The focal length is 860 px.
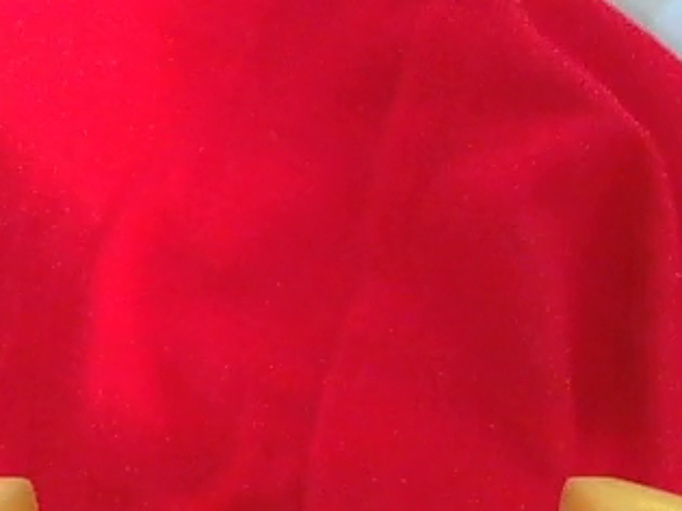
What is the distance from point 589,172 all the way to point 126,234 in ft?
0.235

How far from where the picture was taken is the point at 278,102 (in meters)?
0.130

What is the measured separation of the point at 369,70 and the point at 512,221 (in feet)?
0.102

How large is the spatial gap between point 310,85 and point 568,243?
0.045m

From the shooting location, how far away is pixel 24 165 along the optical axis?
133mm

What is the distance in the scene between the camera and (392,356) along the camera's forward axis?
134mm

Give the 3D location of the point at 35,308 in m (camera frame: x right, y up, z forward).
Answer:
(-0.048, -0.008, 0.131)

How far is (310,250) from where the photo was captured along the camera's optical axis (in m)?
0.135

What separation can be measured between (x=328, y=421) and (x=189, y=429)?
0.022 m

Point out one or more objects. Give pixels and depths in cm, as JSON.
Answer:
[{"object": "red cloth", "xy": [252, 276], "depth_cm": 13.7}]

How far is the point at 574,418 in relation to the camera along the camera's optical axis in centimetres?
12.8

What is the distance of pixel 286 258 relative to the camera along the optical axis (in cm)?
13.6

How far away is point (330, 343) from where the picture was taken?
0.137 m

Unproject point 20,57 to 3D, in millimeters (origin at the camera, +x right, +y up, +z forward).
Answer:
(-50, 31, 128)

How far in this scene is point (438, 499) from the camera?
13.0cm
